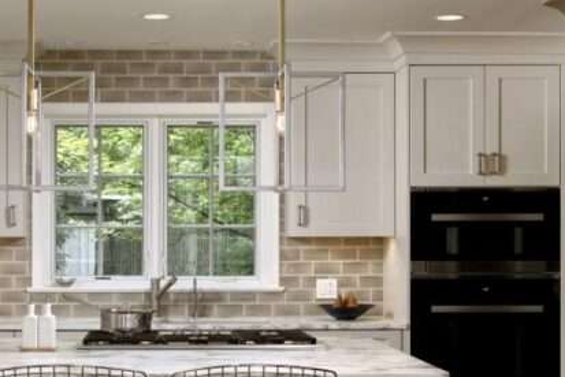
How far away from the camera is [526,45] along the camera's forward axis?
6.30 meters

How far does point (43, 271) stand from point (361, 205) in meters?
1.87

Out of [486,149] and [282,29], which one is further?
[486,149]

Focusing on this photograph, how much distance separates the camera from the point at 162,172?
257 inches

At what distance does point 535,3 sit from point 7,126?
2.80m

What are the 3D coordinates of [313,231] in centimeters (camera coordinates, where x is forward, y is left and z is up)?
(631, -17, -24)

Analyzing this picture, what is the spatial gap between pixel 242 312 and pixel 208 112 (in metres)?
1.18

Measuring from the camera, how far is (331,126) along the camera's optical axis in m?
6.33

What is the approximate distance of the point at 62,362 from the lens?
3.87 m

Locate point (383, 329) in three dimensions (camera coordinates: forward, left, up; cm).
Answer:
(605, -54, -76)

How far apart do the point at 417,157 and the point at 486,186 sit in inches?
15.7

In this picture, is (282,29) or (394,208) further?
(394,208)

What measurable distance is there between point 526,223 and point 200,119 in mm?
1911

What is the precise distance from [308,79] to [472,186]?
107cm

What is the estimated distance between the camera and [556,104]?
6331 millimetres

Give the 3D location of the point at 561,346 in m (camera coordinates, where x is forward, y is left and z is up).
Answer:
(6.18, -1.49, -0.86)

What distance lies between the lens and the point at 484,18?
5751mm

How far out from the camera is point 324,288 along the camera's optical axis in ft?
21.4

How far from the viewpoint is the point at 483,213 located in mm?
6204

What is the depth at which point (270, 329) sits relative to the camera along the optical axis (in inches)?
220
